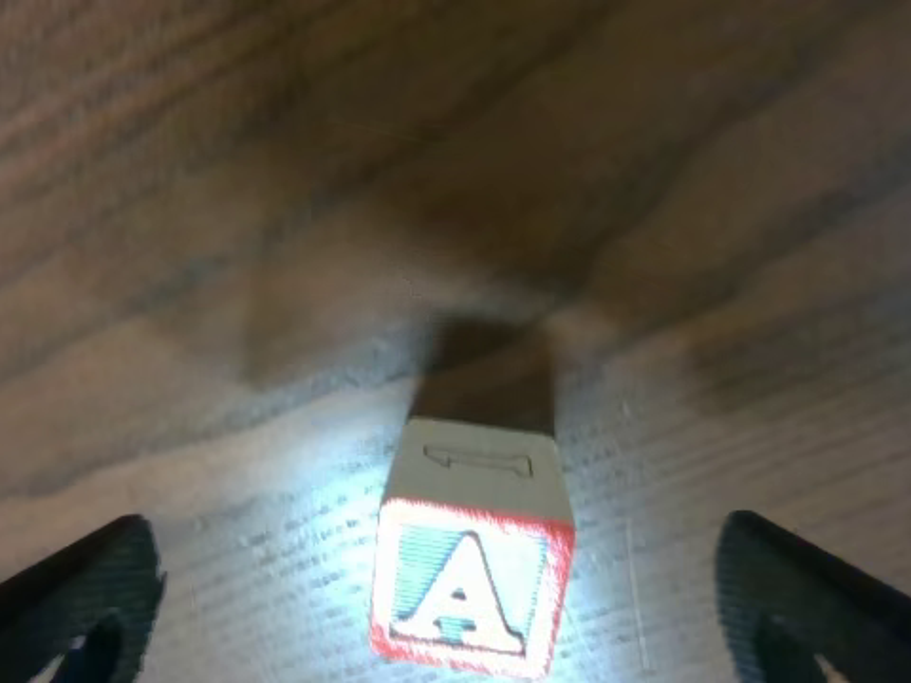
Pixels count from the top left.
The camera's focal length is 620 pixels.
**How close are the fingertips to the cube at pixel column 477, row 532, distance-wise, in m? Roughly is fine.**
0.01 meters

